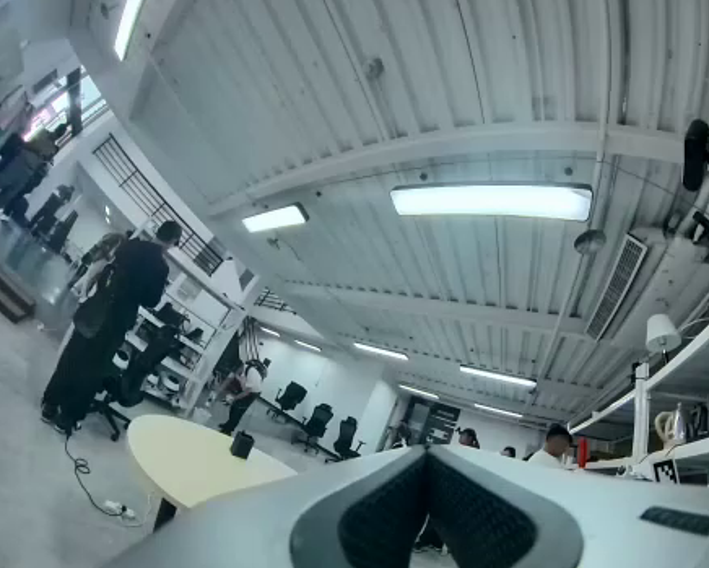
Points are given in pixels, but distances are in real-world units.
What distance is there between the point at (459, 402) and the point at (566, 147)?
Best guess: 5242 millimetres.
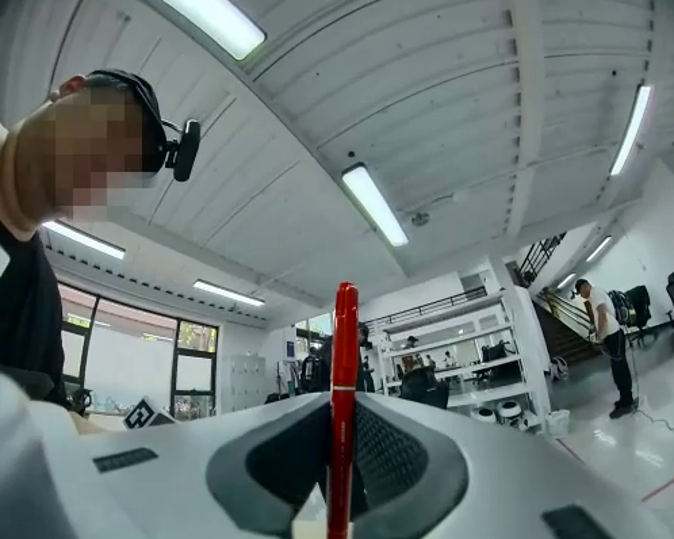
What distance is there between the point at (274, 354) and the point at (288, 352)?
Best guess: 482 millimetres.
